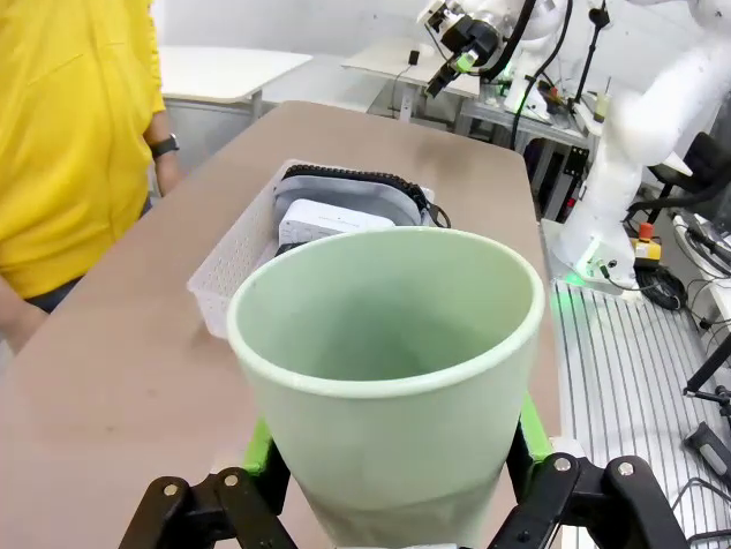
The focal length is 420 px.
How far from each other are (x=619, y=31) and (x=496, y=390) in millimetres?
3328

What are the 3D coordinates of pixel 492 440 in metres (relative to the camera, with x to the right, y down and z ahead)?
(0.029, 0.038, 0.088)

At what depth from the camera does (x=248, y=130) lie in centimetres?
89.6

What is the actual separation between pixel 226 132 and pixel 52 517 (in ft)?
4.024

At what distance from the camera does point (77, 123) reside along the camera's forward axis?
1.387 feet

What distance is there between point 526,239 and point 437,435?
579mm

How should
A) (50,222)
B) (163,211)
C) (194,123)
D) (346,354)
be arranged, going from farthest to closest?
(194,123), (163,211), (50,222), (346,354)

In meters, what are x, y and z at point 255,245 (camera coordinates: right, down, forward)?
(-0.130, -0.035, 0.481)

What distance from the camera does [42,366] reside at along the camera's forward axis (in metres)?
0.384

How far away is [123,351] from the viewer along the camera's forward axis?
41.3 centimetres

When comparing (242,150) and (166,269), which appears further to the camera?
(242,150)

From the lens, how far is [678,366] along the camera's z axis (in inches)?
23.11

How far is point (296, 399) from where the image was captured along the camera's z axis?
77 millimetres

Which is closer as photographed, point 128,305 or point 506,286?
point 506,286

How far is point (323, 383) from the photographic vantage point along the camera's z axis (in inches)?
2.91

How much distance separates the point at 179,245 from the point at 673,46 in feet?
11.121

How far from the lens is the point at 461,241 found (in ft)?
0.381

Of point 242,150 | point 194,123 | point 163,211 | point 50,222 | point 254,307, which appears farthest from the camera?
point 194,123

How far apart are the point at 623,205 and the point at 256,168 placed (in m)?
0.728

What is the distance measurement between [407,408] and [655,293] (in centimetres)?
87.7

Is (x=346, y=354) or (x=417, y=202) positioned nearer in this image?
(x=346, y=354)

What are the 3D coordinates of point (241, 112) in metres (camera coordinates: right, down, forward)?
(-0.390, -0.512, 1.214)

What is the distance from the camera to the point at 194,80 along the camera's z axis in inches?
54.14
